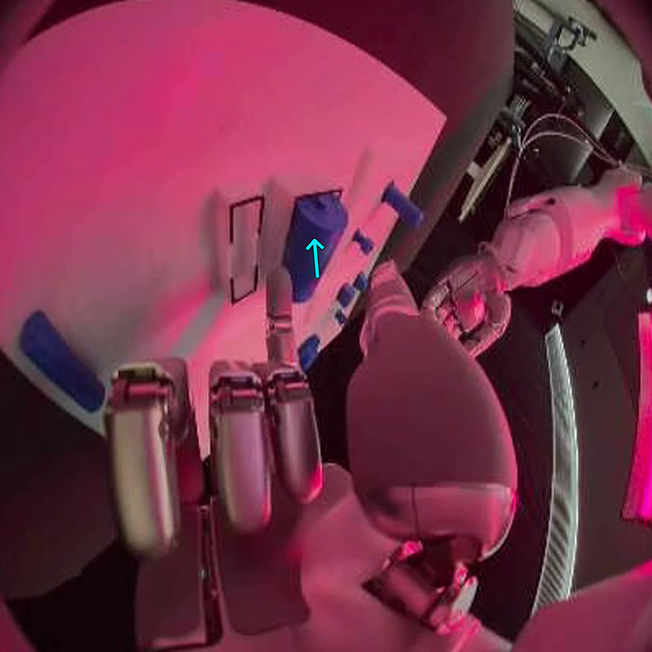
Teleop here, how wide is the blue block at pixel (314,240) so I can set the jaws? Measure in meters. 0.027 metres
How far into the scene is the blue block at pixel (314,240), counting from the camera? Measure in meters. 0.114 metres
